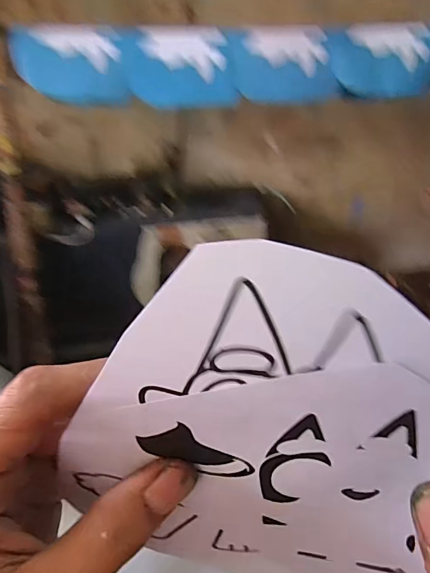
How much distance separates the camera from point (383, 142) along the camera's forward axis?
3.738 ft

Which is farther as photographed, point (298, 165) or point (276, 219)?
point (298, 165)

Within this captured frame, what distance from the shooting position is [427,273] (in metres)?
1.306

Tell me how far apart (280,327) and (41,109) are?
3.683 feet

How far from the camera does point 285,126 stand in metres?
1.162

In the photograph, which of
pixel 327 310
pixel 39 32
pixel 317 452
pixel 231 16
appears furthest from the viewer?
pixel 231 16

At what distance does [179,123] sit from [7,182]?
45.4 cm

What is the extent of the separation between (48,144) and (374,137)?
79.8 centimetres

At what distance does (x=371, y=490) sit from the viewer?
154mm

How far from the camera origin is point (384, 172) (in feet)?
3.788

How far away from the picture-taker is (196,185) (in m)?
1.099

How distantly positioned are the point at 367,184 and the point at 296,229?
0.249m

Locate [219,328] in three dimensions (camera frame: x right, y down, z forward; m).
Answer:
(0.001, 0.011, 0.119)

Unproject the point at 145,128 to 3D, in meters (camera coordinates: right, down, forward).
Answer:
(-0.165, -0.373, 1.081)

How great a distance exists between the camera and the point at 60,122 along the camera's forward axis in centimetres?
108.8

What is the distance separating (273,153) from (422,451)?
1.098m

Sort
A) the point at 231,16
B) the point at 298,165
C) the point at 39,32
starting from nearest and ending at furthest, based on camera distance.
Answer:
the point at 39,32
the point at 231,16
the point at 298,165

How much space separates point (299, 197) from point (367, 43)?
46.2cm

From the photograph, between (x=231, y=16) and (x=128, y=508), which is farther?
(x=231, y=16)

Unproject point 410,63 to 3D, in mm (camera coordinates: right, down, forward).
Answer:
(341, -389, 808)

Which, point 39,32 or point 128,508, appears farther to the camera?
point 39,32

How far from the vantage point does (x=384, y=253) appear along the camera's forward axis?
3.937 feet

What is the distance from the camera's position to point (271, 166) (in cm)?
119.8
